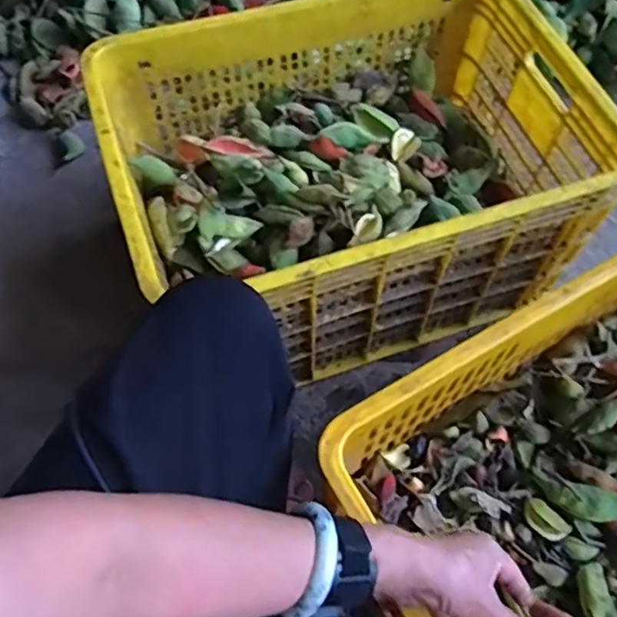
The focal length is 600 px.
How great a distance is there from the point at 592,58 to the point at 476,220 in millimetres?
776

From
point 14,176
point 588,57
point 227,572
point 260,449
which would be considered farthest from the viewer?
point 588,57

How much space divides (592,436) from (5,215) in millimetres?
961

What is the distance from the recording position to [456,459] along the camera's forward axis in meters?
0.70

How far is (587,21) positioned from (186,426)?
3.859 feet

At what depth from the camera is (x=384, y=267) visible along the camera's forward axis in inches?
26.35

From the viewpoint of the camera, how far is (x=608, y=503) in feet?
2.14

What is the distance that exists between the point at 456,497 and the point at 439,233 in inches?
11.60

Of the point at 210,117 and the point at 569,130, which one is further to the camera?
the point at 210,117

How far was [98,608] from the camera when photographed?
301 mm

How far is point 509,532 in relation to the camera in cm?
66.5

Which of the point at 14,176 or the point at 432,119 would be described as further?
the point at 14,176

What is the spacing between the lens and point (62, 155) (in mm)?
1081

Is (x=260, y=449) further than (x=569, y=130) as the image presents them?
No

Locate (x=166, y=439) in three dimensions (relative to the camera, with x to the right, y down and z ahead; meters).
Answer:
(-0.101, 0.094, 0.434)

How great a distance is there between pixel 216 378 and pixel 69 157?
79.5 cm

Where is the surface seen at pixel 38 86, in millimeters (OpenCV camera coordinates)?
(-493, -406, 1124)

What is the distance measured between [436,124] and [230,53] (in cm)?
30.9

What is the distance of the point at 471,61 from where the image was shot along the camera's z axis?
0.97 m

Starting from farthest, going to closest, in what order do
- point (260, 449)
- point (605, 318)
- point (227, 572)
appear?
point (605, 318) → point (260, 449) → point (227, 572)

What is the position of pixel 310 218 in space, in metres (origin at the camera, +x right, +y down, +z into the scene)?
(0.002, -0.110, 0.742)

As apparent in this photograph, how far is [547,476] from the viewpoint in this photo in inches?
27.12

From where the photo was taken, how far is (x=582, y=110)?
0.76 m
